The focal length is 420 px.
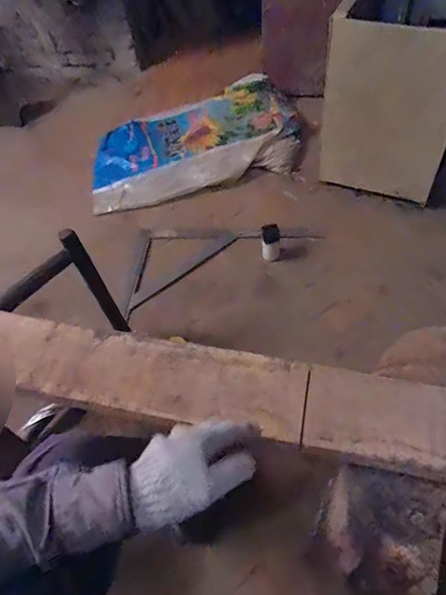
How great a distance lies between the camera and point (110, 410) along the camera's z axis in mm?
593

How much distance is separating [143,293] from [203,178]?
51.5 centimetres

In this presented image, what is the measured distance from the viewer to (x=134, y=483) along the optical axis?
384mm

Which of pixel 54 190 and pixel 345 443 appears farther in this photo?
pixel 54 190

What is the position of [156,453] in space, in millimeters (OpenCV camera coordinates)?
(-67, 157, 420)

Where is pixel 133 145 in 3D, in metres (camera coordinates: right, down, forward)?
(-0.326, -0.556, 1.520)

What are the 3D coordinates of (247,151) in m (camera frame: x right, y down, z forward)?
(0.086, -0.512, 1.455)

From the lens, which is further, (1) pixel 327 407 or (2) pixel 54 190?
(2) pixel 54 190

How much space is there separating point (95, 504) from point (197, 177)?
129.9 centimetres

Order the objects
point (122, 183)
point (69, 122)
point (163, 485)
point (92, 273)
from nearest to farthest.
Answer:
point (163, 485) < point (92, 273) < point (69, 122) < point (122, 183)

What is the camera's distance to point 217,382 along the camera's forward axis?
23.48 inches

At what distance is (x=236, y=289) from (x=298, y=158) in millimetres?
504

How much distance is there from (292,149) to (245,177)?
185mm

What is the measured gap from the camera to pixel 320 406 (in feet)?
1.896

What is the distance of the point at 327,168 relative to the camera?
1.371 metres

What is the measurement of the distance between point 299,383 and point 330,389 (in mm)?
44

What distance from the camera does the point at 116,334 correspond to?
661mm

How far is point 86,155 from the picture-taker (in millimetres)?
1325

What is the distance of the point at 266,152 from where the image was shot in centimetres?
144.8

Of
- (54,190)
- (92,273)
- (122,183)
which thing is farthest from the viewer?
(122,183)

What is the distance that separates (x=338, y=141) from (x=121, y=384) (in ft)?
3.448

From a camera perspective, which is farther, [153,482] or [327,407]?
[327,407]

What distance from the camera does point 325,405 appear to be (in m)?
0.579
